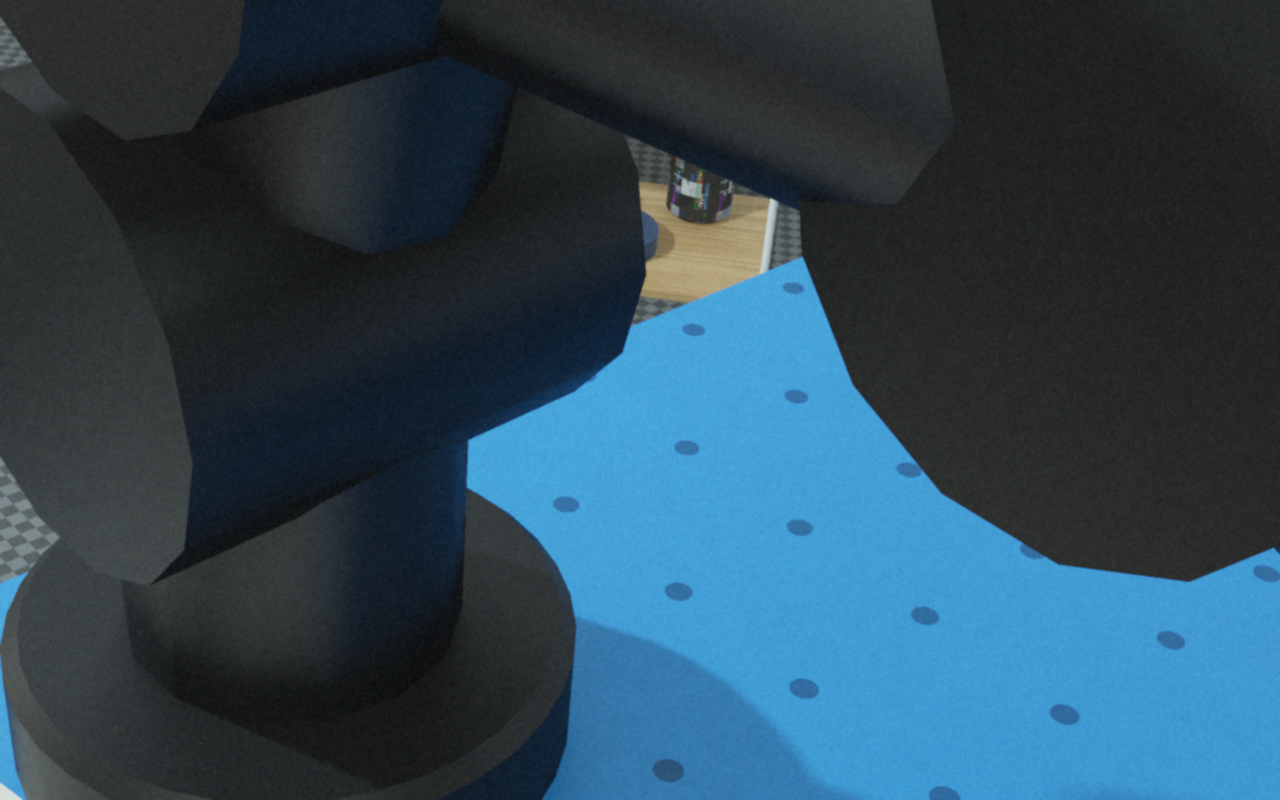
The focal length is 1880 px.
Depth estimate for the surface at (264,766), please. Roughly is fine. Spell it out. thirty-nine centimetres
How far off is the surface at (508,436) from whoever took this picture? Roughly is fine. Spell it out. fifty-five centimetres
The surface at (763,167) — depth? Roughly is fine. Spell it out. twenty-eight centimetres
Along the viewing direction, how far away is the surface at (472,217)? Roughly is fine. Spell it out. thirty-five centimetres
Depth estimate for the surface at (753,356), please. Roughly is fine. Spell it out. sixty centimetres
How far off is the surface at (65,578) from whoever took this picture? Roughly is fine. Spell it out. forty-three centimetres
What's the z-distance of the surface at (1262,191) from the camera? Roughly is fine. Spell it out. twenty-three centimetres
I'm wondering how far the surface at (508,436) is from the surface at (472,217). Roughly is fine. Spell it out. twenty-one centimetres
